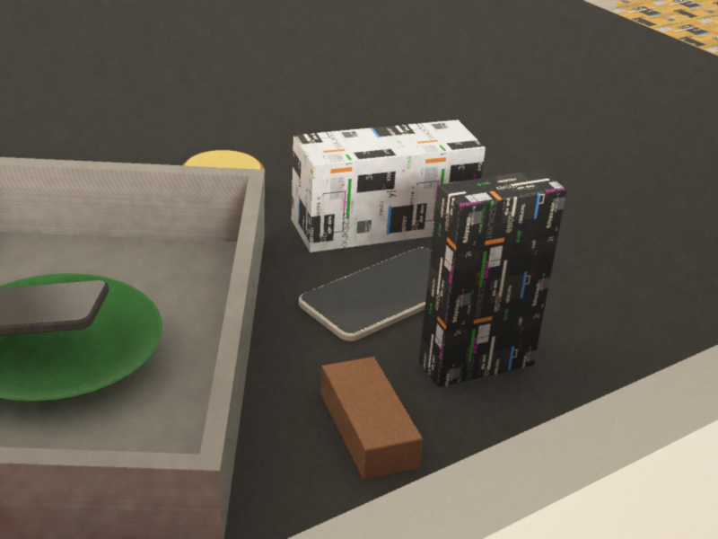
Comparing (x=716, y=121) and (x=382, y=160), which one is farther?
(x=716, y=121)

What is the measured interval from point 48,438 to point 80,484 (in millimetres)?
126

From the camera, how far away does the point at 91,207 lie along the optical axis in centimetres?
95.8

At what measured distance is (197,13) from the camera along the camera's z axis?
1539mm

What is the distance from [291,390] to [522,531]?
0.597 meters

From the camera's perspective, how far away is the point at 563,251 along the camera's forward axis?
1.005 meters

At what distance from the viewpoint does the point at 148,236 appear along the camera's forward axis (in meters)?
0.976

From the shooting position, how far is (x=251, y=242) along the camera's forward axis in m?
0.842

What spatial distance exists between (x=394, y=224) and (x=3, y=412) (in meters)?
0.408

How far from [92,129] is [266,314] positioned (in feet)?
1.376

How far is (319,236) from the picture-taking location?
97.0cm

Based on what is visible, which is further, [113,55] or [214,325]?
[113,55]

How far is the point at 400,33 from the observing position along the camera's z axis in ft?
4.963

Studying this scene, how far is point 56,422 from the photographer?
2.461 ft

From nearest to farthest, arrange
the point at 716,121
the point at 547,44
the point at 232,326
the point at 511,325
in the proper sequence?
the point at 232,326
the point at 511,325
the point at 716,121
the point at 547,44

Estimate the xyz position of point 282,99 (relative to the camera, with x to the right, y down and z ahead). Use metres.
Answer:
(-0.096, -0.214, 1.283)

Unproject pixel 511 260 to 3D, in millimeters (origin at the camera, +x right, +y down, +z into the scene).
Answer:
(115, -6, 773)
